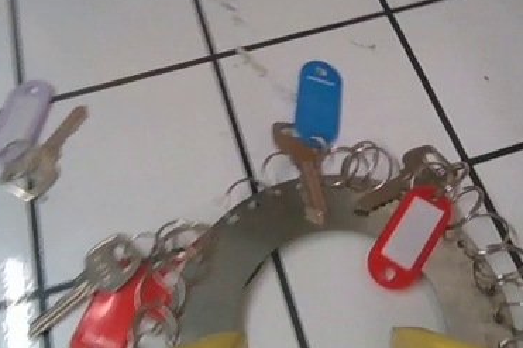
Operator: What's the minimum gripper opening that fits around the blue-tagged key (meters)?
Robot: 0.022 metres
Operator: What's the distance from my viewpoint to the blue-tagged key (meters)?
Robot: 0.280 metres
